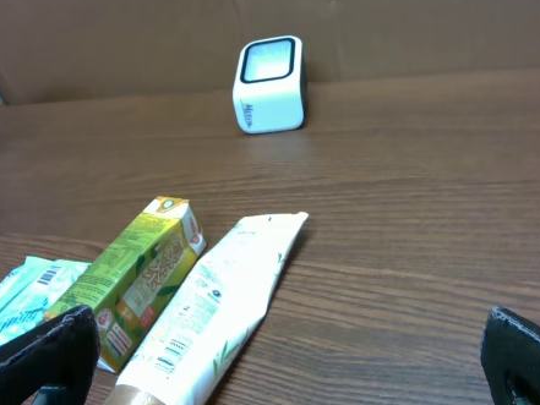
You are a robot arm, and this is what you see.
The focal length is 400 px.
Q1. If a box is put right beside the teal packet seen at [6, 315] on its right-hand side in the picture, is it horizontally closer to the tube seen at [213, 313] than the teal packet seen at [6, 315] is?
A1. yes

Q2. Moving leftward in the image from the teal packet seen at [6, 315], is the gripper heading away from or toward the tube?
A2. away from

